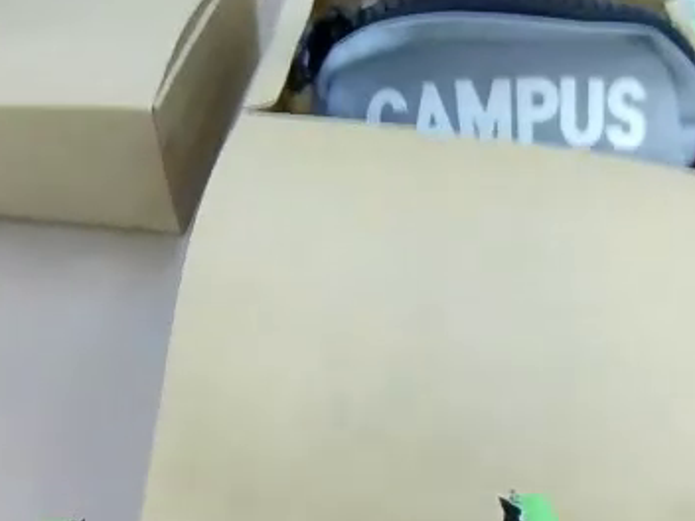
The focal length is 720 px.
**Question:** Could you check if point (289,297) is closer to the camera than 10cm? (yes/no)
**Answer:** no

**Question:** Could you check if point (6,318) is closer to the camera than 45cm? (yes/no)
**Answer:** yes

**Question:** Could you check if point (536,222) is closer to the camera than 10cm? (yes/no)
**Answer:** no

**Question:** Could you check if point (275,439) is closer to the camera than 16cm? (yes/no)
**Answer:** no

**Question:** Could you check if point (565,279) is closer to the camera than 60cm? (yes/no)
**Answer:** yes

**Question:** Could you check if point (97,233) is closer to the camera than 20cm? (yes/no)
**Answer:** no

